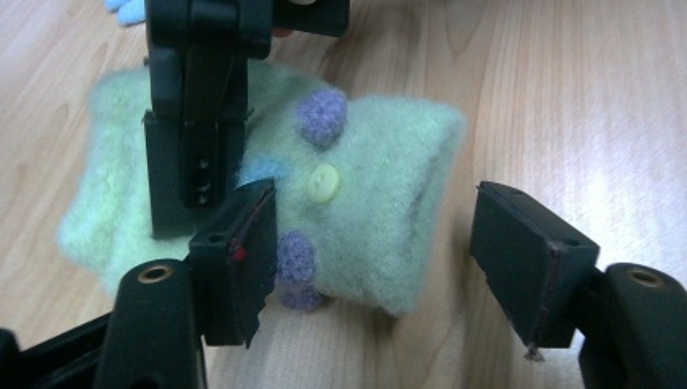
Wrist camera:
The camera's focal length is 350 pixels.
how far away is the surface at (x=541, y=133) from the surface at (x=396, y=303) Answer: 3.2 in.
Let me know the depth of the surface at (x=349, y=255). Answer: 3.4 in.
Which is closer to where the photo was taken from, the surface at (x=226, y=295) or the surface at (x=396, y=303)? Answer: The surface at (x=226, y=295).
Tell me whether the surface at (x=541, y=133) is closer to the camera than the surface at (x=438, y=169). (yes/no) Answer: No.
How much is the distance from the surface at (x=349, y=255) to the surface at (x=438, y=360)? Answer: 1.7 in.
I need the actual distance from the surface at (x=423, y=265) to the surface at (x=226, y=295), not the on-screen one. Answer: 2.3 in.
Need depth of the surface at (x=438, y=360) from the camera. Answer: 3.9 in.
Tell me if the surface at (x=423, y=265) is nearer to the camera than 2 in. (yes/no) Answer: No.
